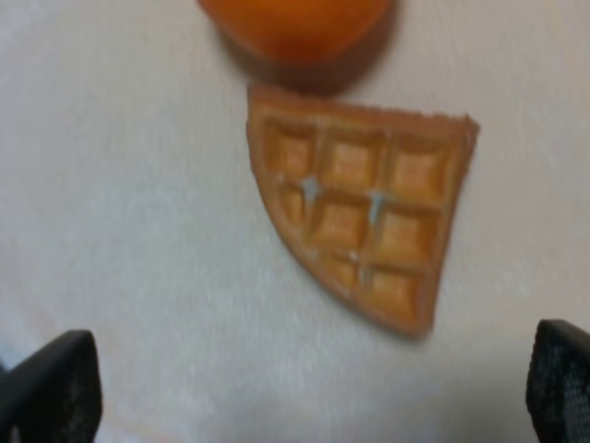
the waffle est. width: 2.6 in
farther from viewpoint the waffle vs the orange: the waffle
